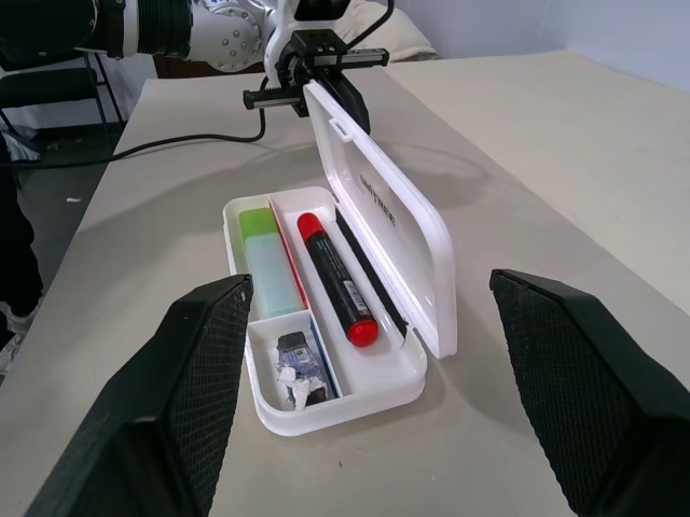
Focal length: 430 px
Is the red marker more than 0.031m in width? (yes/no) No
how far is the case near (391, 237) from the red marker near (358, 322) in real life
(in m) A rough figure will do. Roughly 0.05m
Distance of the case from the lens? (in m) A rough figure will do. Roughly 0.25m
How far is the red marker from me, looking through this camera? (in m) A rough figure will do. Roughly 0.23m
